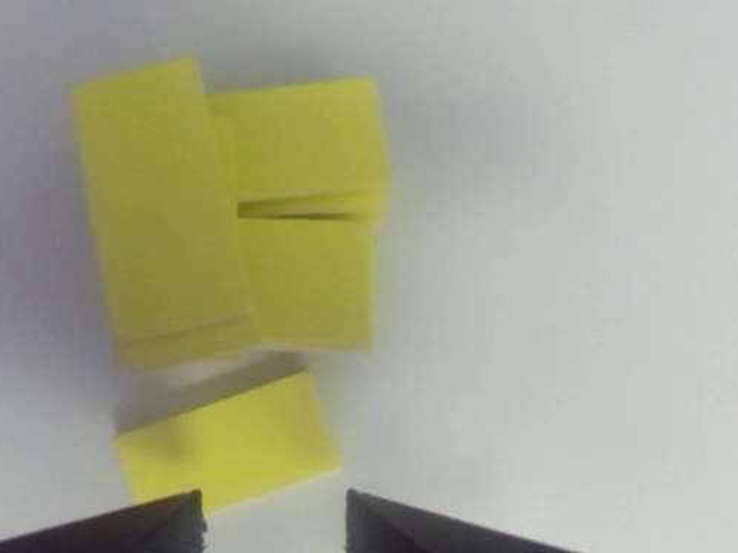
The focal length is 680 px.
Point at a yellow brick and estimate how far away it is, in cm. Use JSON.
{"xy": [246, 447], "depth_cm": 13.1}
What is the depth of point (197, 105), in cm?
9.8
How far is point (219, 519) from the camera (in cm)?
13.6
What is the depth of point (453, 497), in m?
0.137
